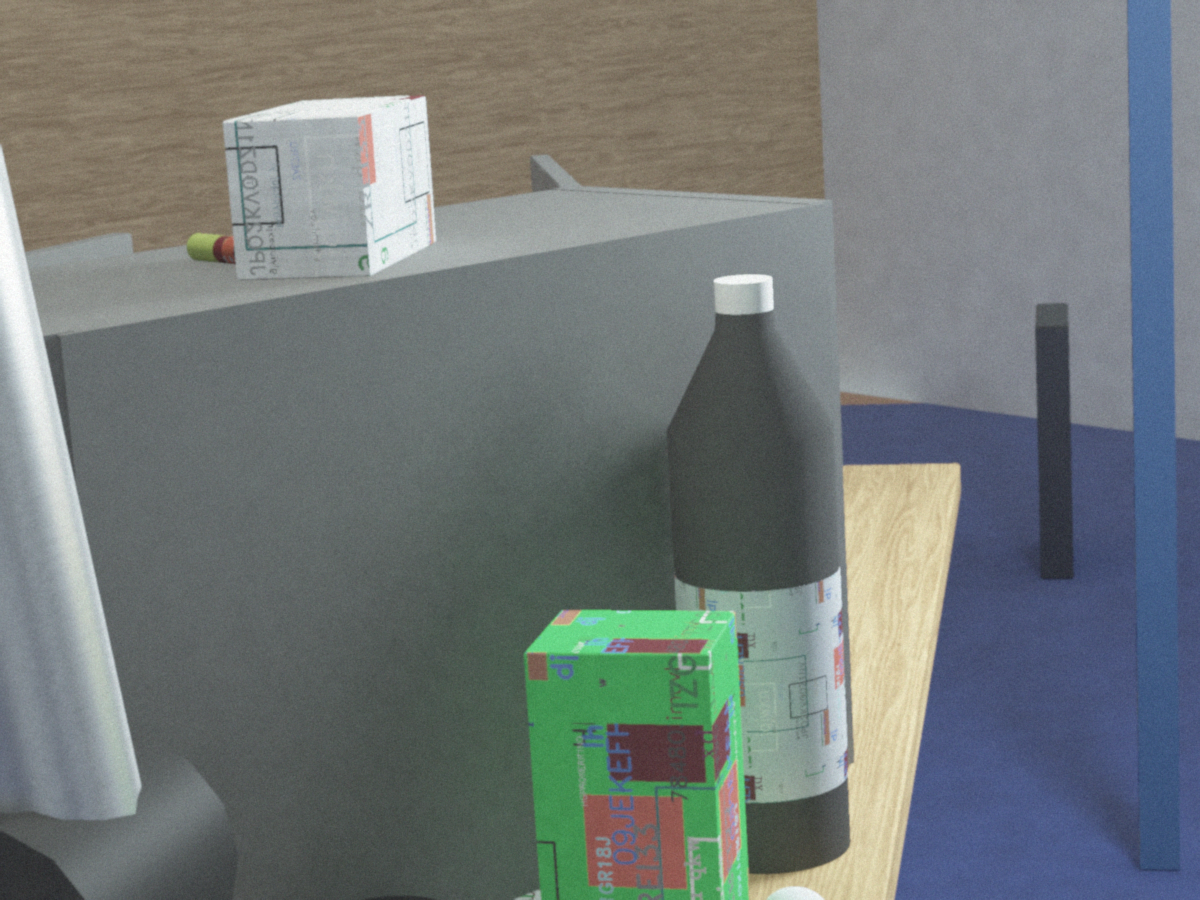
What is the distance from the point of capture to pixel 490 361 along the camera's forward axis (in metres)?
1.22

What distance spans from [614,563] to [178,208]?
3.45m

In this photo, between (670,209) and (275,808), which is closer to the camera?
(275,808)

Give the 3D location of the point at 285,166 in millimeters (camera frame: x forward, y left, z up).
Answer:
(1182, 152, 137)

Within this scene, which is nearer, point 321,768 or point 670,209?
point 321,768

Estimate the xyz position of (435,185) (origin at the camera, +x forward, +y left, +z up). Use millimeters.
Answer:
(5008, 338, 543)

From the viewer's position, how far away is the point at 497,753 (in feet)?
4.12

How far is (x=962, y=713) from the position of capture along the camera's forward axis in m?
3.46

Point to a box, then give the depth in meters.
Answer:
(329, 187), 1.180 meters

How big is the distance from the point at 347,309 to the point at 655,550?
0.25 meters

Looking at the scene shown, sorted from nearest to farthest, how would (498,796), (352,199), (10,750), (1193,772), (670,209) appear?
1. (10,750)
2. (352,199)
3. (498,796)
4. (670,209)
5. (1193,772)

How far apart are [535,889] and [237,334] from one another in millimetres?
355

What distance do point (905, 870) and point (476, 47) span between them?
2585 millimetres

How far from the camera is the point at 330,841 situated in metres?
1.19

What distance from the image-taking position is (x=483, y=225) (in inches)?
53.83

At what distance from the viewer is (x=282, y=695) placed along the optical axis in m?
1.16

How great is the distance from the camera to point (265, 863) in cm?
116.6

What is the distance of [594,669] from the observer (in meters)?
1.10
